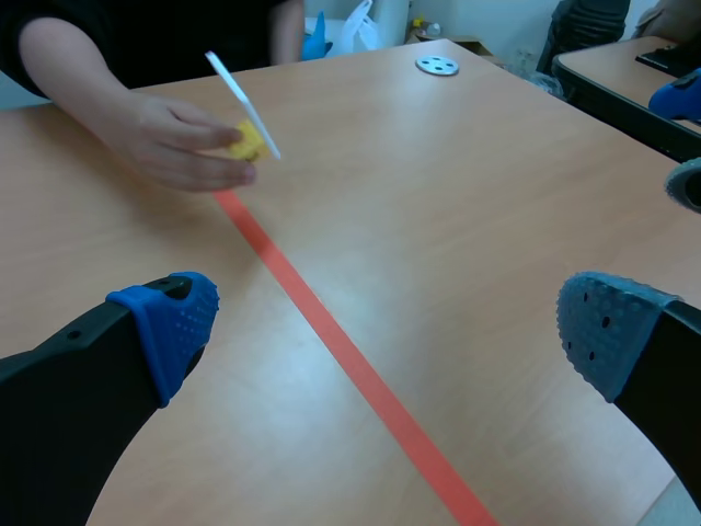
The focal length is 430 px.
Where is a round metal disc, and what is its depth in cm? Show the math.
Position in the image: (434, 65)
Endpoints: (417, 65), (458, 65)
Size in the image = 458 - 417 = 41 px
True size ≈ 6.6 cm
Distance = focal length · true size / size in the image = 430 · 6.6 / 41 = 69.2 cm
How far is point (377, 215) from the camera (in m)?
0.431
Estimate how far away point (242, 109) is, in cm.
52.9
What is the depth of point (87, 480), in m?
0.074
